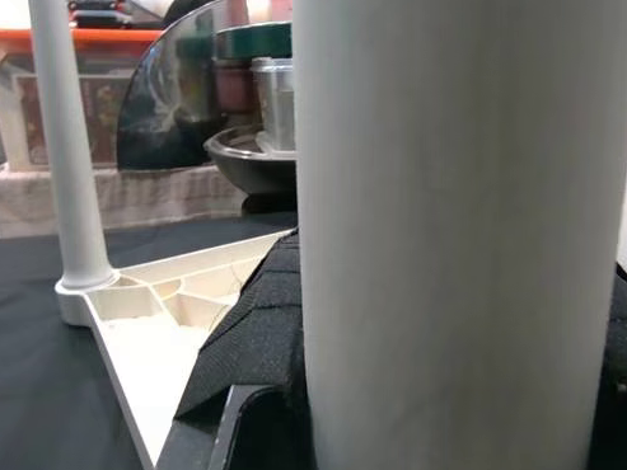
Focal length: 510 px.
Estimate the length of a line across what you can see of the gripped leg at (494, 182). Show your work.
Actual span ≈ 4.0 cm
Edge pixels: (298, 182), (626, 182)
Span in the image = 626 - 298 = 328 px
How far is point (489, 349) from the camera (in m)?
0.06
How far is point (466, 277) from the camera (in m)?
0.06
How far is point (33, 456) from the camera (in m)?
0.35
